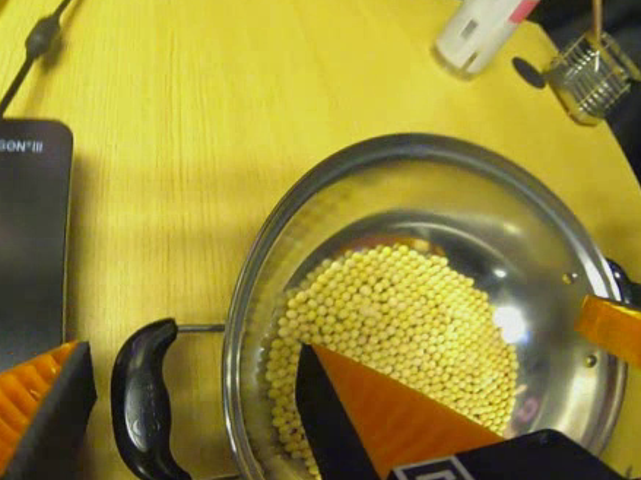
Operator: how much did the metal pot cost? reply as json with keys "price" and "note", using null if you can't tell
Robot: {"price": null, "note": "can't tell what the pot cost from a photo"}
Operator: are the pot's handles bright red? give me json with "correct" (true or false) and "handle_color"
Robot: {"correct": false, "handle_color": "black"}
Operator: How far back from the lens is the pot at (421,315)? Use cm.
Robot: 28 cm.
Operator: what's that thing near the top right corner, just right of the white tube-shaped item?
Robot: it's a small metal wire basket or cage-like thing.
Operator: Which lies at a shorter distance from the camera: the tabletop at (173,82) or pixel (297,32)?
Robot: The tabletop at (173,82).
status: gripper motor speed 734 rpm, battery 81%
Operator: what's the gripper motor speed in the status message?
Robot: the gripper motor speed is 734 rpm.
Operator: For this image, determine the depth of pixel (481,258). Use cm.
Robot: 30 cm.
